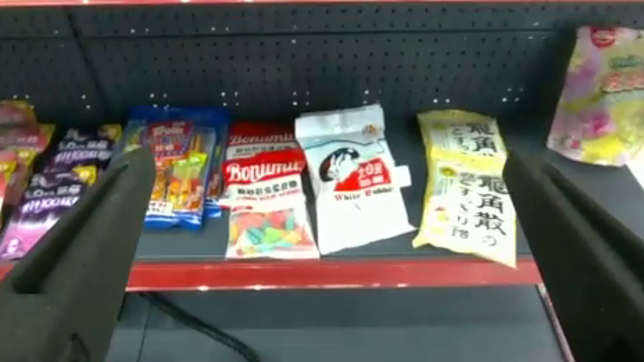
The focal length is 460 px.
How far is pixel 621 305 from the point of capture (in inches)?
3.23

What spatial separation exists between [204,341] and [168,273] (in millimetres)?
382

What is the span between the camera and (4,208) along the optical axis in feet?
2.11

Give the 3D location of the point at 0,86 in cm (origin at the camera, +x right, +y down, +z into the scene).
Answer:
(-53.5, -15.7, 72.5)

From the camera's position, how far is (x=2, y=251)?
0.60 metres

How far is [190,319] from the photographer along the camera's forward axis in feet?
3.10

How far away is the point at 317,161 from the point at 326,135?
0.05 meters

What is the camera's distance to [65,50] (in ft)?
2.24

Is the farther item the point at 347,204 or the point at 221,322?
the point at 221,322

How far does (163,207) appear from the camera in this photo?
0.63 m

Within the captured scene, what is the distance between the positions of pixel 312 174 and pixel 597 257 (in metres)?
0.58

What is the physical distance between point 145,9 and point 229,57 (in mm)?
140

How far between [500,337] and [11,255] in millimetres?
895

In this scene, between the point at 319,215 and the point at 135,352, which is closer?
the point at 319,215

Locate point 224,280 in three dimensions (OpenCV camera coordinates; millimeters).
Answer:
(-134, 136, 616)

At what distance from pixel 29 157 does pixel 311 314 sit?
611mm

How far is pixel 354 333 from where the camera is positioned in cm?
95.3

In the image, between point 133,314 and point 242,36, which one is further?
point 133,314

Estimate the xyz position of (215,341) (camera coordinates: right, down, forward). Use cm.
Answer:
(-21.9, 33.1, 92.9)

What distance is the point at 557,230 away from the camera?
10.4 centimetres

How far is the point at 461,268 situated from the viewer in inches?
24.81
